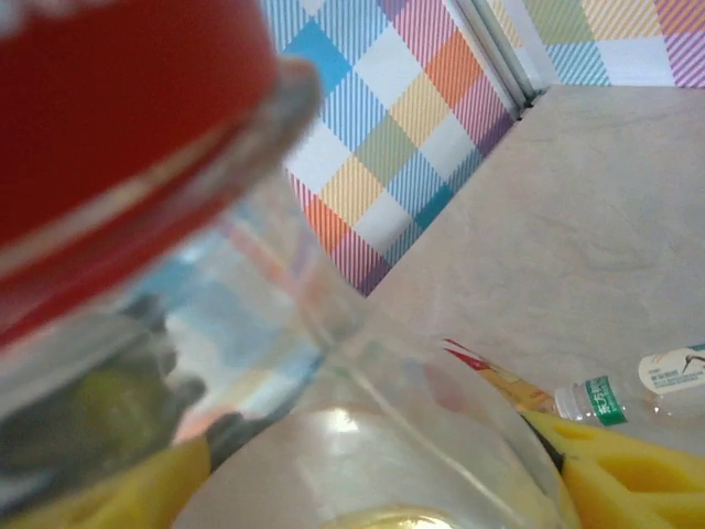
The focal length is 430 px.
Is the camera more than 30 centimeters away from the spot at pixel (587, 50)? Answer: yes
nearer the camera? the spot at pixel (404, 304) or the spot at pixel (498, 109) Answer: the spot at pixel (404, 304)
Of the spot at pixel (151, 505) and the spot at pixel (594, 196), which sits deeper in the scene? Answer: Looks like the spot at pixel (594, 196).
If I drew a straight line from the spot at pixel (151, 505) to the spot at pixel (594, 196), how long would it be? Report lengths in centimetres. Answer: It's about 58.9 centimeters.
